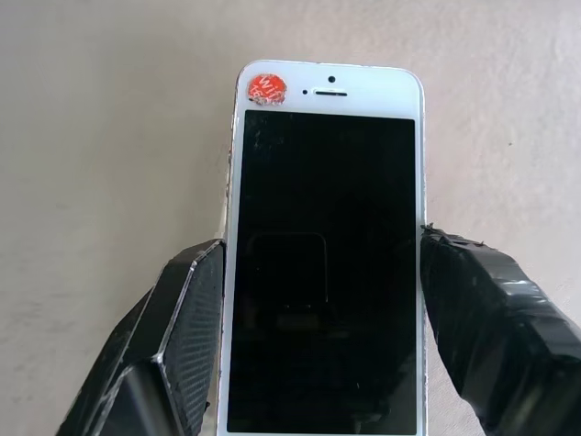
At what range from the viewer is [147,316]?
0.210 feet

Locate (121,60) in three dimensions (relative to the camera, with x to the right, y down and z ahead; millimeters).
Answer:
(-64, -60, 136)

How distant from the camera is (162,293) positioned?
0.224 feet

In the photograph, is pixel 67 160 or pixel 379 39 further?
pixel 379 39

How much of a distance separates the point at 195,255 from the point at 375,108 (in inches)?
2.72

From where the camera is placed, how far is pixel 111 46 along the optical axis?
0.138 meters

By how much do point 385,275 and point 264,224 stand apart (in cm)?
3.6

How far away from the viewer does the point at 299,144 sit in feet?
0.350

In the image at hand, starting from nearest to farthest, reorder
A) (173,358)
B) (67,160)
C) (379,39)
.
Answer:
(173,358)
(67,160)
(379,39)

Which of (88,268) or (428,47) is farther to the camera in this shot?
(428,47)

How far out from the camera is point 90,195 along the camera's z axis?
0.123m

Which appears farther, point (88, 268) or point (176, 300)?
point (88, 268)

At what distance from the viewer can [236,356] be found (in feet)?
0.312

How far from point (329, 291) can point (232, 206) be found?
0.035 meters

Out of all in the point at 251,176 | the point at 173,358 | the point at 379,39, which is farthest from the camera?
the point at 379,39

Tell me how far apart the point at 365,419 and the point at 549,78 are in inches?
6.15

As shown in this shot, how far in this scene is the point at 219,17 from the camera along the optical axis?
14.4 centimetres

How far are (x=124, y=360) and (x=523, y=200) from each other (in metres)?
0.146

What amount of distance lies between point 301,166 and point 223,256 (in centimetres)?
3.4

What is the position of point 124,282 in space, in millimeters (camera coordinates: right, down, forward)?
(-54, 21, 118)

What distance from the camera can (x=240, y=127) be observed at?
107mm

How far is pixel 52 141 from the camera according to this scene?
0.127m

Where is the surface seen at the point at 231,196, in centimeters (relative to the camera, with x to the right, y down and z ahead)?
(-1.7, -0.6, 10.3)
